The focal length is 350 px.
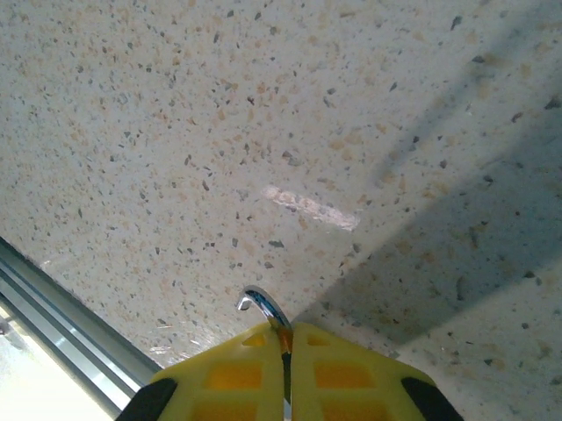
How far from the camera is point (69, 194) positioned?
0.181 metres

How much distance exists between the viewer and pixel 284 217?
10.8 centimetres

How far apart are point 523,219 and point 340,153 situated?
0.146 ft

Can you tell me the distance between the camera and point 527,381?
0.266ft

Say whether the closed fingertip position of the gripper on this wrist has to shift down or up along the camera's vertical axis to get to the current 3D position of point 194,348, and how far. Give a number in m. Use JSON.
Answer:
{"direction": "down", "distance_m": 0.026}

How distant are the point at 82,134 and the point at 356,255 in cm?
13.9

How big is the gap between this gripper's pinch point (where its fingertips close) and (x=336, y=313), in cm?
2.1

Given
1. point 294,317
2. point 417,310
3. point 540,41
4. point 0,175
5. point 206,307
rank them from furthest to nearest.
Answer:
1. point 0,175
2. point 206,307
3. point 294,317
4. point 417,310
5. point 540,41

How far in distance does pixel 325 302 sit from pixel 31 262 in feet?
0.761

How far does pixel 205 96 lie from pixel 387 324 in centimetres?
9.0

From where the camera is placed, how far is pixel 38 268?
9.28 inches

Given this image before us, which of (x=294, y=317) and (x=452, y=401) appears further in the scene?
(x=294, y=317)

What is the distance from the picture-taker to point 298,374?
6.5cm

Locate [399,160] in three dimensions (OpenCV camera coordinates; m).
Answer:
(0.029, -0.013, 0.084)

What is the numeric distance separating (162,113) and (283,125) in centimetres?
5.3

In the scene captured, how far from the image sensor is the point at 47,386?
28.8 cm

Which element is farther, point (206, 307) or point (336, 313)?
point (206, 307)

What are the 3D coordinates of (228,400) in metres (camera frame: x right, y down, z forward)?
(-0.009, 0.032, 0.058)

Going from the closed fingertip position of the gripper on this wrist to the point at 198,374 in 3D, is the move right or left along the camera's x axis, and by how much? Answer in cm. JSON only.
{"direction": "left", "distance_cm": 1.7}

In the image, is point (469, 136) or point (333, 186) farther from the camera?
point (333, 186)

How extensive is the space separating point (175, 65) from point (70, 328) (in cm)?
20.2

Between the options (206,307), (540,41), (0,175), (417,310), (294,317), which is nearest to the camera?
(540,41)

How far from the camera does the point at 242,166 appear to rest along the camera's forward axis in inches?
4.38

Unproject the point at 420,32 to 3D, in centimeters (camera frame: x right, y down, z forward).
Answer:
(3.0, -4.0, 7.4)

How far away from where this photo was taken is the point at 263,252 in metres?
0.116

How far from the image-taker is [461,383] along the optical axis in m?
0.090

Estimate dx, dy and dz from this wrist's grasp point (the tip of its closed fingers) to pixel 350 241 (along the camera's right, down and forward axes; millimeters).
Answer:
(18, -27, 4)
